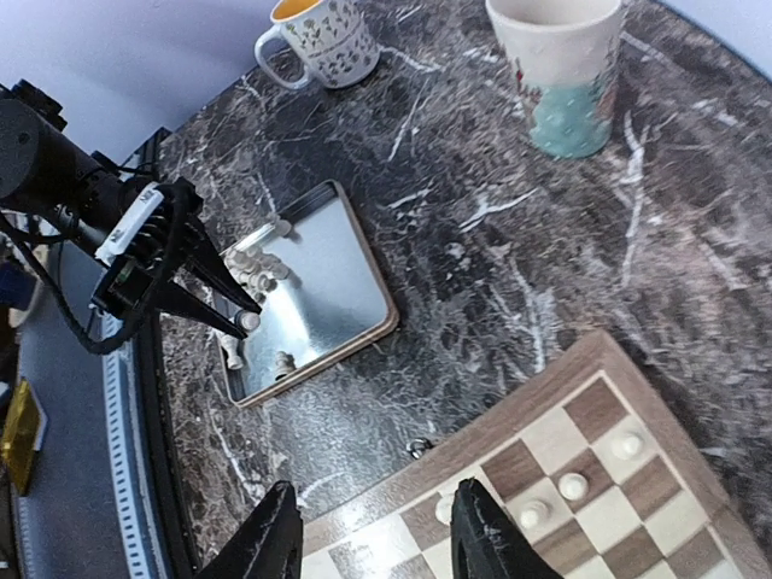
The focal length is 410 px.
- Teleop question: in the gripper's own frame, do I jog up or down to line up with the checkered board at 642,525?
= down
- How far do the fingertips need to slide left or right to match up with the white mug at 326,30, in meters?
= left 0.054
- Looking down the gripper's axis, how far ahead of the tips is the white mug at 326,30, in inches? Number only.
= 15.8
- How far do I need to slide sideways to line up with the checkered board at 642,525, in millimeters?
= right 153
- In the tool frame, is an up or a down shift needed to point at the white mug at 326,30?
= up
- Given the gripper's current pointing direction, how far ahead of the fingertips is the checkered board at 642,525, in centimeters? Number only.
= 4.0
